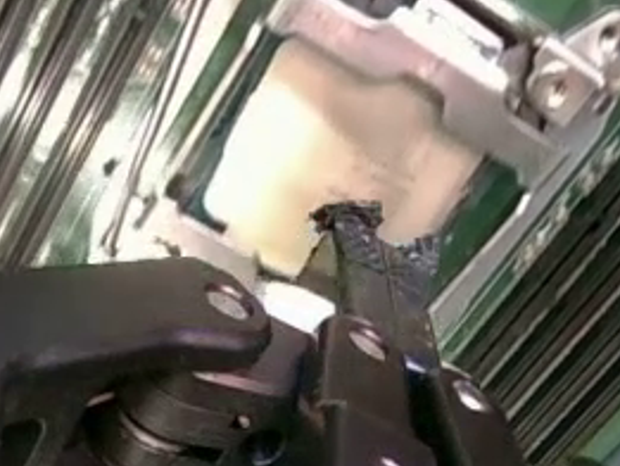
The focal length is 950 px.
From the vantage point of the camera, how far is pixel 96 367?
0.306ft

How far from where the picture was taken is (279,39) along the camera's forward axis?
17.4 centimetres

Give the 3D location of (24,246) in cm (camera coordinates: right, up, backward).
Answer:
(-5.8, -0.3, -19.0)

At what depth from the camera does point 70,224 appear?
0.189 meters

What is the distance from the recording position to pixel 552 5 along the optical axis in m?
0.175

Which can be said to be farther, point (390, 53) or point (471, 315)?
point (471, 315)

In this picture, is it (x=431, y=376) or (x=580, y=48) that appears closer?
(x=431, y=376)

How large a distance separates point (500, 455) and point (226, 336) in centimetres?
3.7

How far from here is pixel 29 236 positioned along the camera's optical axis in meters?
0.189

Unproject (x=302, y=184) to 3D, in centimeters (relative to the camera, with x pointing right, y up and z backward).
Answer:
(-0.1, 0.9, -17.9)

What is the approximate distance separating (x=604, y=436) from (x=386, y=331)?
10.0cm

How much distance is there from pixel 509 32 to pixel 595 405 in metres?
0.085

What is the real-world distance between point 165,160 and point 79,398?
0.093 meters

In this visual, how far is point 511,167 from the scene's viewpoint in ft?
0.597

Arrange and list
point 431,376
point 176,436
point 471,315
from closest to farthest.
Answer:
point 176,436 < point 431,376 < point 471,315

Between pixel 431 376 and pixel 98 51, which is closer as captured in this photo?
pixel 431 376

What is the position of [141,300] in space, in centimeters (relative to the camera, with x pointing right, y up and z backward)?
(-1.9, -0.8, -10.4)

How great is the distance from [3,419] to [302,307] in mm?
65

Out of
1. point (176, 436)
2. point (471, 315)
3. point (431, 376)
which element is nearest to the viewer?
point (176, 436)

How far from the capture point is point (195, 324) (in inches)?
4.16

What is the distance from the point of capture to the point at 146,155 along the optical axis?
0.600 feet

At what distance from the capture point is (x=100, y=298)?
10.1cm

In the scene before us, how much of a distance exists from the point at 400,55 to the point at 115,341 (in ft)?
0.291
